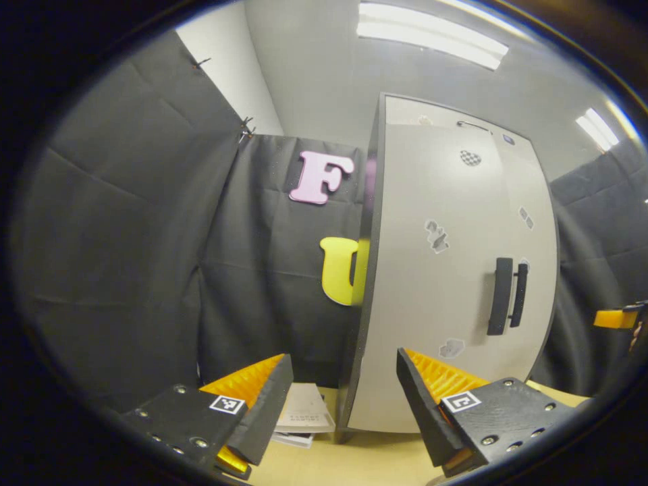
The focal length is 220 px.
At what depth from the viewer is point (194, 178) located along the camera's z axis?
0.763 metres

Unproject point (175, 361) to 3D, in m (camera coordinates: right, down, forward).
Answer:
(-0.608, 0.531, 0.587)

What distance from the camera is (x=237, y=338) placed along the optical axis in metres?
0.816

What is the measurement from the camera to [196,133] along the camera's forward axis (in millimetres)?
720

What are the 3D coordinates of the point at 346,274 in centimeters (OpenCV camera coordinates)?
(10.2, 16.2, 96.7)

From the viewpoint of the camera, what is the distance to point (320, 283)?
3.119ft

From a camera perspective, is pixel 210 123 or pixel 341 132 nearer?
pixel 210 123

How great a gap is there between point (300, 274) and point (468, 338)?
2.421 ft

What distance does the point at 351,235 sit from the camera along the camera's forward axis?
3.410 feet

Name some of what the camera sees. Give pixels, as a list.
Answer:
- table (343,466)

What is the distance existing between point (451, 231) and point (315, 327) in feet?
2.478

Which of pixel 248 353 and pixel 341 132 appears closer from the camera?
pixel 248 353

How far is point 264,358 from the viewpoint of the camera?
0.819 m

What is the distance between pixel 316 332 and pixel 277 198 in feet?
2.386

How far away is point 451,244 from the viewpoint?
1.186 ft

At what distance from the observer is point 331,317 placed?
3.009 feet

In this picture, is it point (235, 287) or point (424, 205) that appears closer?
point (424, 205)

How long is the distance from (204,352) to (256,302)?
394 mm
